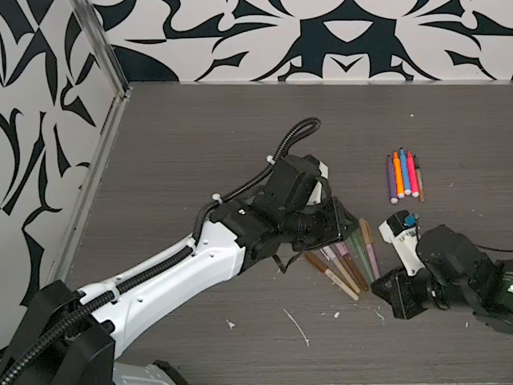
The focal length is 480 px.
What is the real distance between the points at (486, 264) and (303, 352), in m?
0.39
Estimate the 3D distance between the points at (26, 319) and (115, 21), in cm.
85.3
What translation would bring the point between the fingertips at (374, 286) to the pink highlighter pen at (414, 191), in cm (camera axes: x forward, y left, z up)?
24.4, -11.0, 12.5
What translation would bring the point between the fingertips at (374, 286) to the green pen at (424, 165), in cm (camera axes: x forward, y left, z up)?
29.7, -14.3, 17.8
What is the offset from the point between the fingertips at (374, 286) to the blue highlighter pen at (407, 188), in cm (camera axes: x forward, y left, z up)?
24.5, -9.6, 13.2
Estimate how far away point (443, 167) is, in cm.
107.0
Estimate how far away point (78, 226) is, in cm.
103.5
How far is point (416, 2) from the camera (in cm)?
110.0
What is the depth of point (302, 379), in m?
0.80
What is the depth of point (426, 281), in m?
0.67
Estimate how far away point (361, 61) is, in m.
1.23
